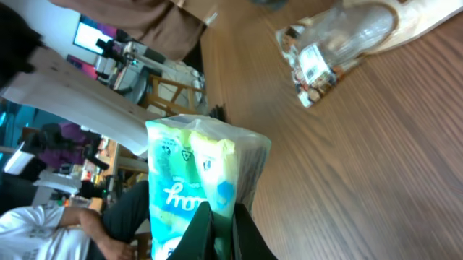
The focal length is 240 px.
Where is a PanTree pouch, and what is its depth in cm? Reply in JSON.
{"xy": [207, 154], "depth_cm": 8.3}
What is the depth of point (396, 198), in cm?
24.2
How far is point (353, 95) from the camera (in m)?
0.318
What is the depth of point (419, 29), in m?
0.262
